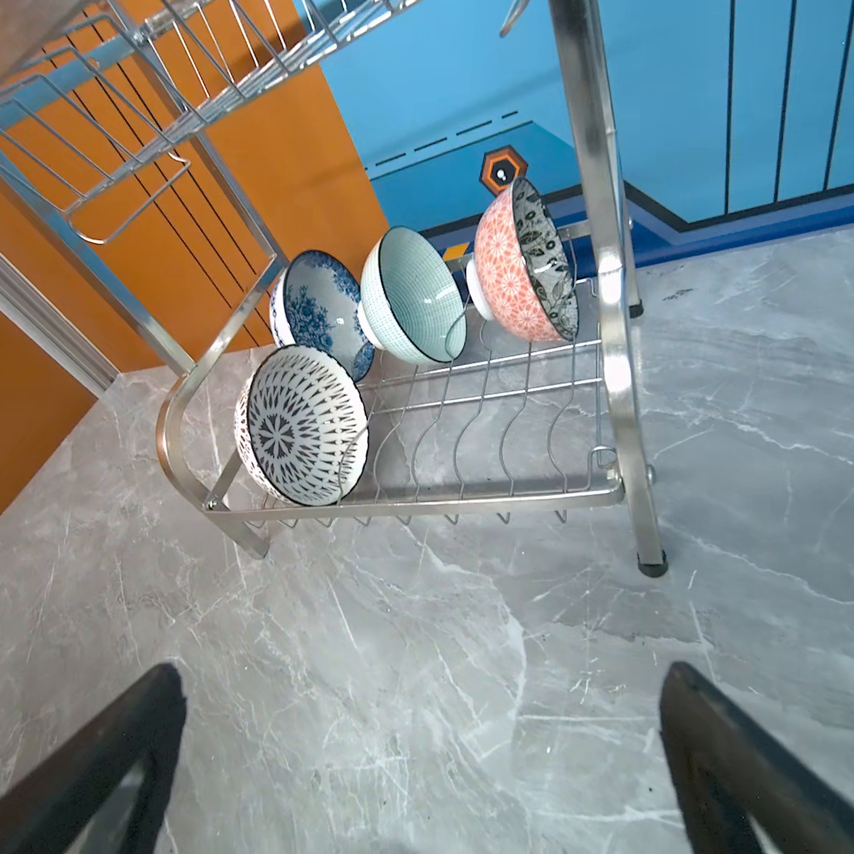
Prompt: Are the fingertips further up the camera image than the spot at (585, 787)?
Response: Yes.

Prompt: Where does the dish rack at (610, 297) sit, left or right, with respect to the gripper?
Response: Right.

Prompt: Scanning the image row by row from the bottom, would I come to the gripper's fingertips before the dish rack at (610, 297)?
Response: Yes.

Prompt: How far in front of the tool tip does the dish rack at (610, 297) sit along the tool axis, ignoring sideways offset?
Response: 0.150 meters.

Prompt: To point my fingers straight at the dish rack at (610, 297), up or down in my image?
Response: Up.

